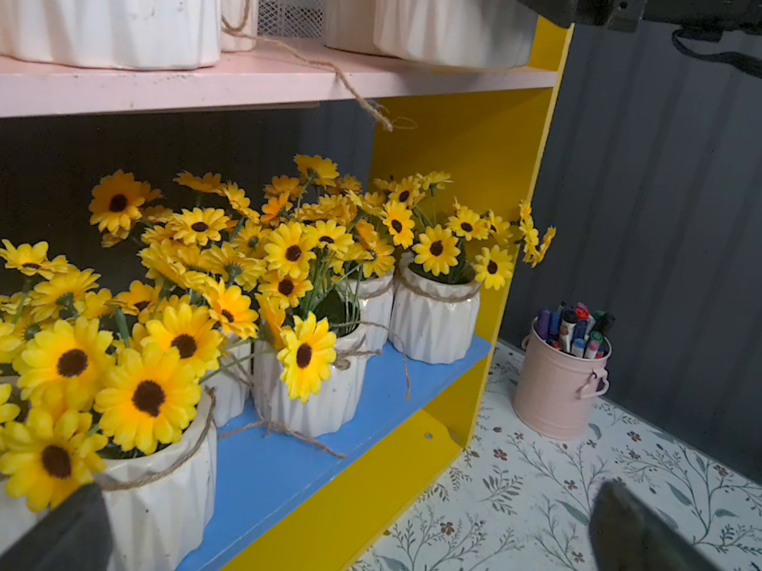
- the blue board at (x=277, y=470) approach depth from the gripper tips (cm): 18.0
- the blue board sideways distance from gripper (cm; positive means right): -5.1
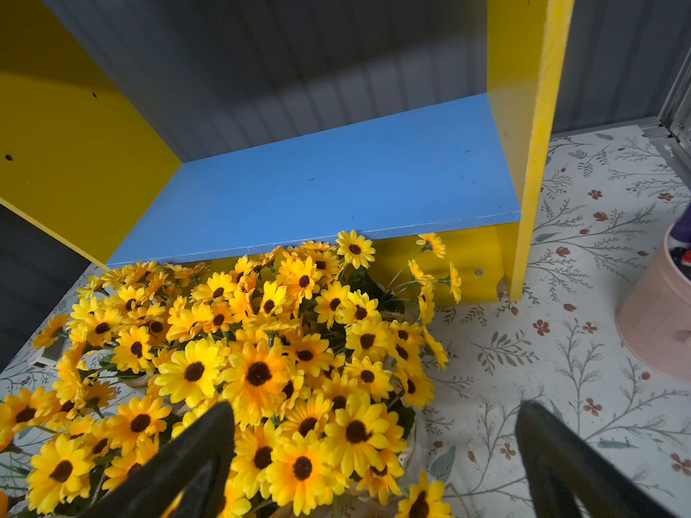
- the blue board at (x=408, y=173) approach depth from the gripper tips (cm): 25.7
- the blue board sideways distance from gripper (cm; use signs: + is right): +2.8
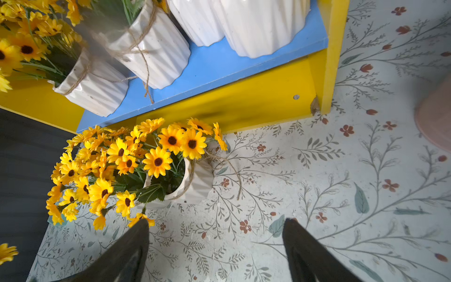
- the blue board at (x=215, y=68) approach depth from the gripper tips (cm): 16.5
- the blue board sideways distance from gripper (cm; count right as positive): -0.7
